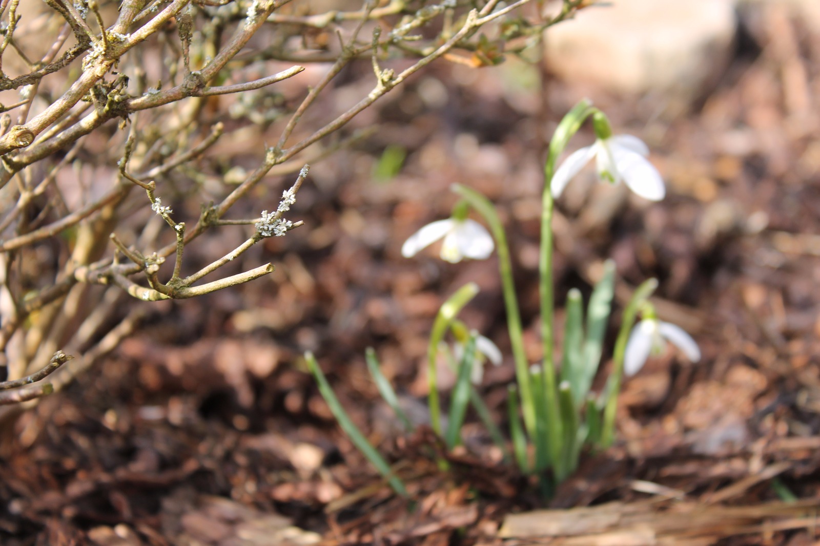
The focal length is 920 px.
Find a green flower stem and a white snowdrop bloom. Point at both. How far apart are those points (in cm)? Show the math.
Green flower stem: at (546, 264), depth ~ 29.5 cm
White snowdrop bloom: at (615, 166), depth ~ 28.1 cm
Gap in the image plane ~ 3.5 cm
Depth gap = 29.5 - 28.1 = 1.4 cm
Straight-line distance = sqrt(gap in the image plane**2 + depth gap**2) = sqrt(3.5**2 + 1.4**2) = 3.8 cm
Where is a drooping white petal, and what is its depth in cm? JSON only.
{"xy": [639, 174], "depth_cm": 27.3}
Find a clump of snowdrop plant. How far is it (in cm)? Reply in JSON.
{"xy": [548, 382], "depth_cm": 30.7}
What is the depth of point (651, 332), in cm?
31.8
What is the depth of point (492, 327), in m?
0.427
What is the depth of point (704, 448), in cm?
33.1
